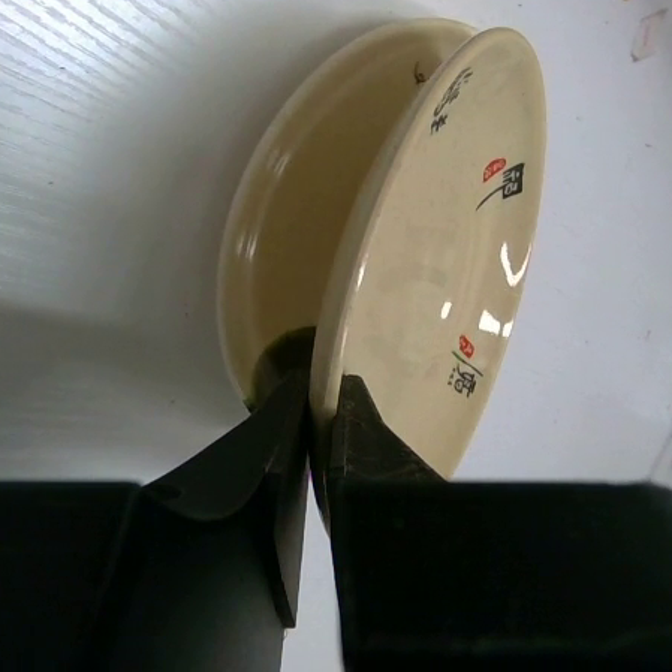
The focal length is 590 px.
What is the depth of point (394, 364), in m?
0.203
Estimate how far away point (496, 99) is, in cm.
17.7
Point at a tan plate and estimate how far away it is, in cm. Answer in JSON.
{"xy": [309, 166], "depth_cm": 16.5}
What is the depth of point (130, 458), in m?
0.176
